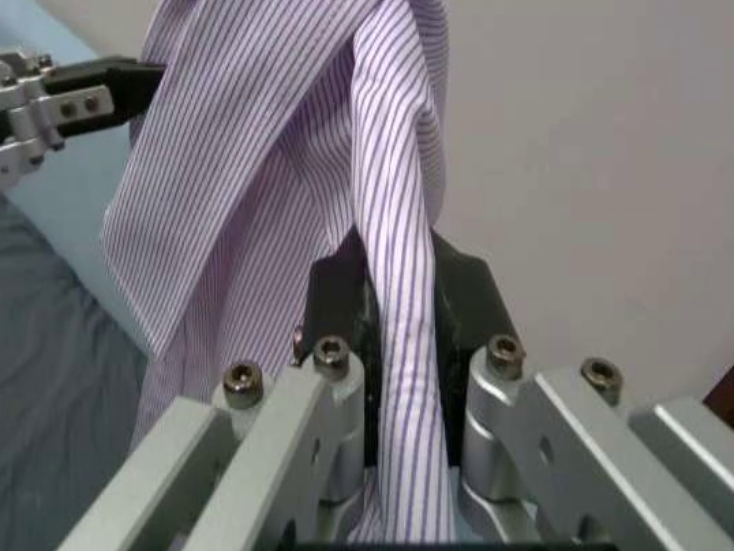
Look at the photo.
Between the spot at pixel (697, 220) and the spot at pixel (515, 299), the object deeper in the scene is the spot at pixel (515, 299).
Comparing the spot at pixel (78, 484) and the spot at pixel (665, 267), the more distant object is the spot at pixel (78, 484).
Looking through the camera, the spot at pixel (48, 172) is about 879 mm away.
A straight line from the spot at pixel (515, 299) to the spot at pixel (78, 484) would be 747 mm long.
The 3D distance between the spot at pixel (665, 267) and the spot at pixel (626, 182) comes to 92 mm.
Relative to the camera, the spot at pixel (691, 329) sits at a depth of 557 mm.
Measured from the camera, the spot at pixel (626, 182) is 549 mm away.
